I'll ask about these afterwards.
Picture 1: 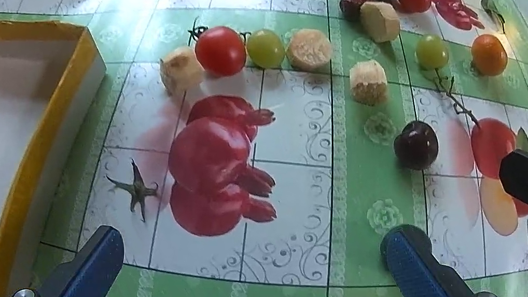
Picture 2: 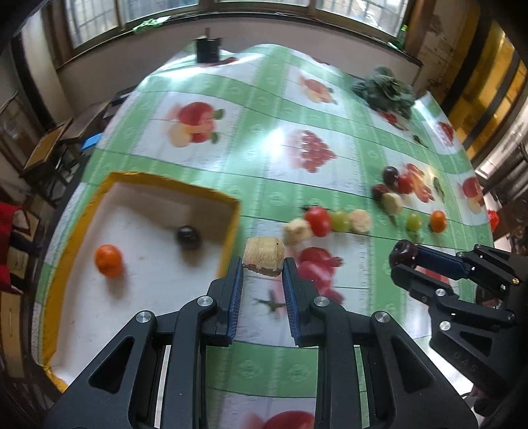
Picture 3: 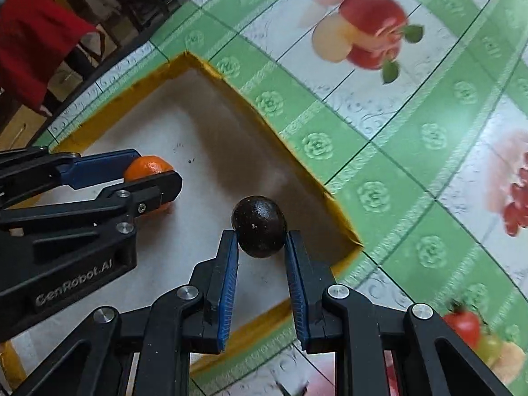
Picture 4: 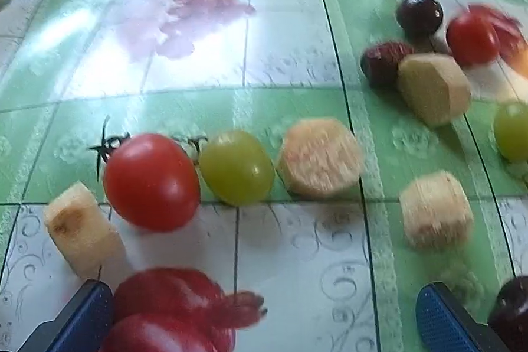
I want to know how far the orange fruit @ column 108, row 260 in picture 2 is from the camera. 0.162 metres
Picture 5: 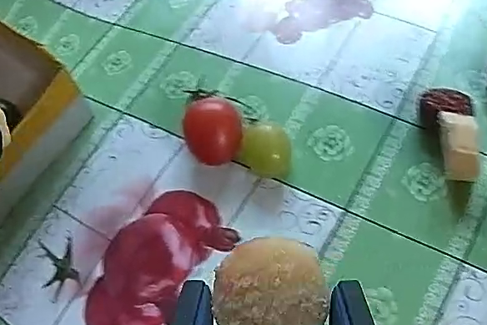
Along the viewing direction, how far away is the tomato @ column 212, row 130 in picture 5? 0.248 metres
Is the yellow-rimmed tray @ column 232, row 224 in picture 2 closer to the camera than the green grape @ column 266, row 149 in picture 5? Yes
